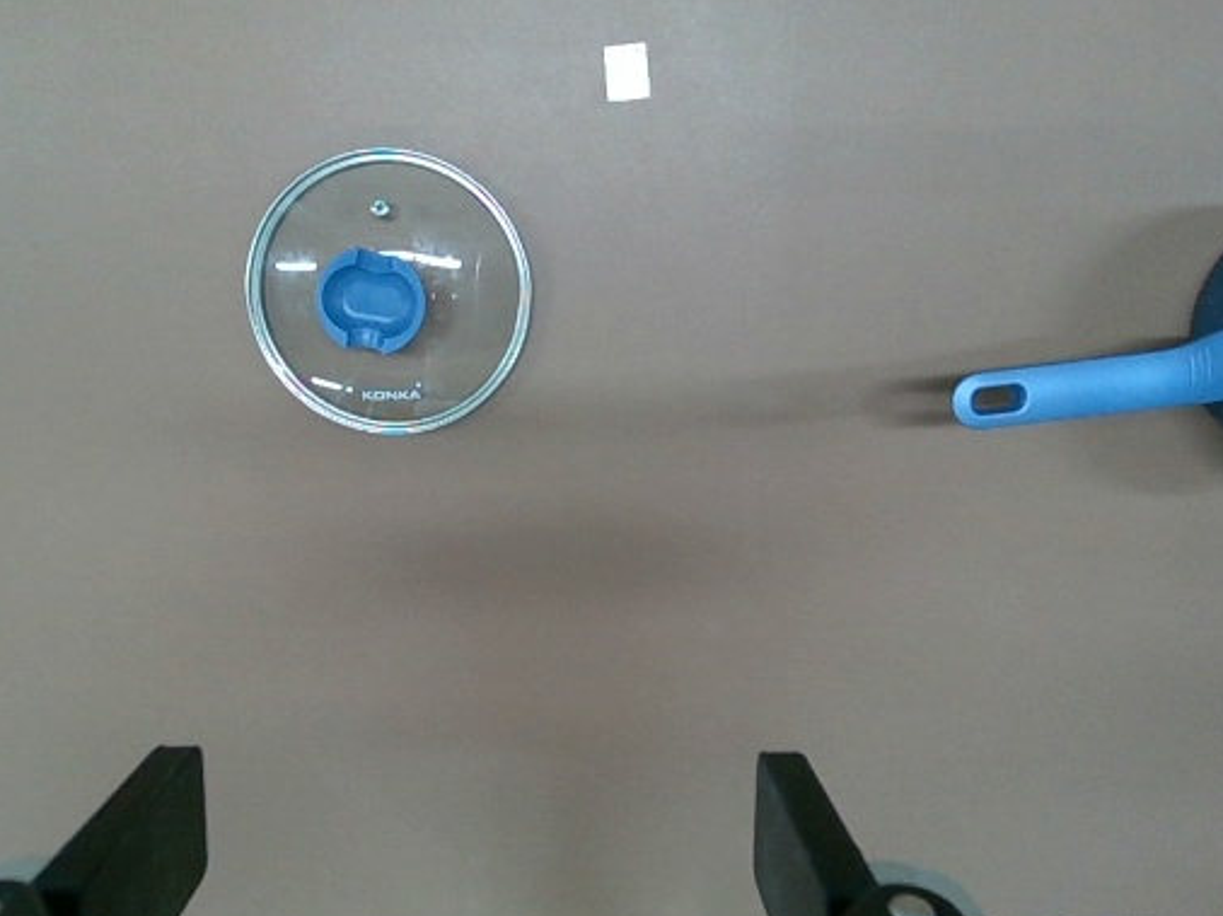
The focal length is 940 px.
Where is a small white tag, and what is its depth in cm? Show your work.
Location: (627, 68)
Edge pixels: (624, 45), (629, 103)
Size in pixels = sqrt((629 - 624)^2 + (103 - 45)^2) = 58 px
True size: about 3.2 cm
Depth = focal length * true size / size in pixels = 940 * 3.2 / 58 = 51.9 cm
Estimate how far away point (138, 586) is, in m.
0.614
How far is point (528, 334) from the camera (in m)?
0.571
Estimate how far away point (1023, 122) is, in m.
0.535
